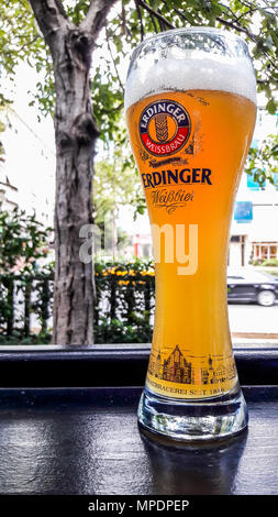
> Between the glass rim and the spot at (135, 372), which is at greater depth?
spot at (135, 372)
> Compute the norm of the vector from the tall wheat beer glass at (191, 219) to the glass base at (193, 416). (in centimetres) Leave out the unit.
11.9
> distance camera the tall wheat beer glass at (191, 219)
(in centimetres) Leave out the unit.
33.3
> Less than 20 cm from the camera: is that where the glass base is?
No.
